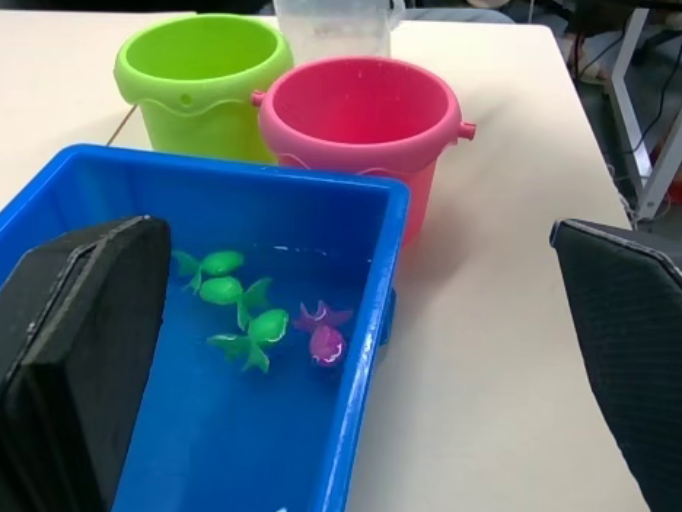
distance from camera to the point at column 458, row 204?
40.2 centimetres
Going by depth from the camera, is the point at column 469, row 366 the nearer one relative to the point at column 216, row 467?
no
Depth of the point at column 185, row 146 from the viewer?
37.1 centimetres
